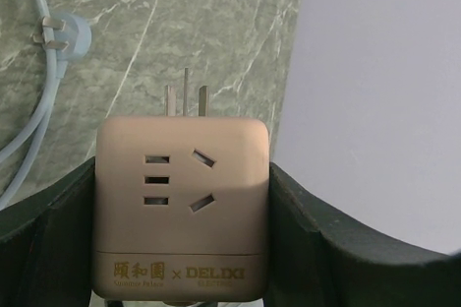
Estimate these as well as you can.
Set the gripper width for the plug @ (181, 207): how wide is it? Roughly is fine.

53 mm.

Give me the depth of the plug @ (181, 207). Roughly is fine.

117 mm.

